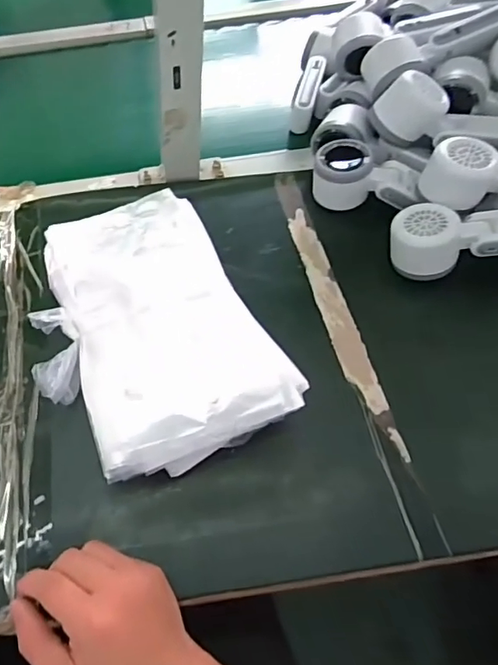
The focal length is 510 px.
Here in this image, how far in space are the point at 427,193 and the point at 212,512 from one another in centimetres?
36.6

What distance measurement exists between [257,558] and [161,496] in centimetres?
8.5

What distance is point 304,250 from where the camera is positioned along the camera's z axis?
55.0cm

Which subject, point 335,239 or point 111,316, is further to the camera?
point 335,239

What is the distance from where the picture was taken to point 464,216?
1.706ft

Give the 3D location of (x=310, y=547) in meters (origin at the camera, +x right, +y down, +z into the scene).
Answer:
(0.041, 0.162, 0.420)

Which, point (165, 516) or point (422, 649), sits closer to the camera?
point (165, 516)

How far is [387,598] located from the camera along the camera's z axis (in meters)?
1.250

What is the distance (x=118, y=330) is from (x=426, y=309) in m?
0.347

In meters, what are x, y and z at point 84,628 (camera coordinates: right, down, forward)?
(-0.105, 0.184, 0.318)

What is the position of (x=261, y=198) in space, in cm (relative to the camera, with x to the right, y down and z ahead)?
(1.0, -15.3, 57.6)

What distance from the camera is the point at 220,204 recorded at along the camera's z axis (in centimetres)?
56.1

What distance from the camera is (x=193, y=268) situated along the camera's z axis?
455 mm

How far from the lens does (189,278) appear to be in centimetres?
44.5

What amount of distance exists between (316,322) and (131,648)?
0.312 m

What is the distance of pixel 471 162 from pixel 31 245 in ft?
1.427

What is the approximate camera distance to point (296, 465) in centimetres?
44.9

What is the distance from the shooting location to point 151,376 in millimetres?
404

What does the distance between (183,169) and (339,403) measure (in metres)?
0.295

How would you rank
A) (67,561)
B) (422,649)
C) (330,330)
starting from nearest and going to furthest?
(67,561), (330,330), (422,649)

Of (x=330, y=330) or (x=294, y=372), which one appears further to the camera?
(x=330, y=330)

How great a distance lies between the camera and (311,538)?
42.3 cm

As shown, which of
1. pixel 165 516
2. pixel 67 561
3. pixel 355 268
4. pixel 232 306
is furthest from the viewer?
pixel 355 268
